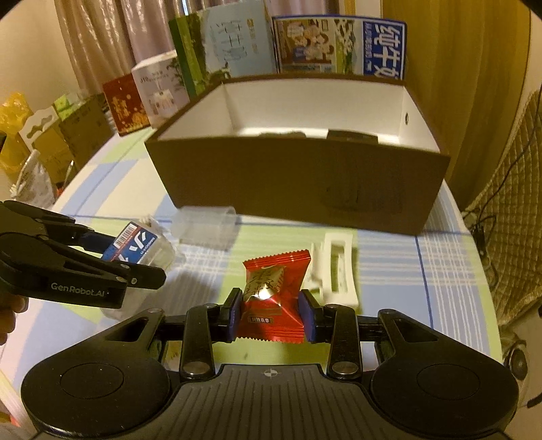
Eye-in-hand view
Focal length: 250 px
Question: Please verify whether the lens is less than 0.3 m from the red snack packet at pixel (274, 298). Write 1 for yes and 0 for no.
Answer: 1

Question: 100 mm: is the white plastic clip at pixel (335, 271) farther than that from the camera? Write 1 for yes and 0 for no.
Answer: 1

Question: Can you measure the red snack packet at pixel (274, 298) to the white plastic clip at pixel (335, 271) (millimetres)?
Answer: It comes to 124 mm.

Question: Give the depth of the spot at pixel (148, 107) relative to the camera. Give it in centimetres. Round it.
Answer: That's 53 cm.

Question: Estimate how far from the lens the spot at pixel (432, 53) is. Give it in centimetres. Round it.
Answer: About 41 cm from the camera.

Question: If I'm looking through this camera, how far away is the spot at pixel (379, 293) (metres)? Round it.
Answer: 0.24 m from the camera.

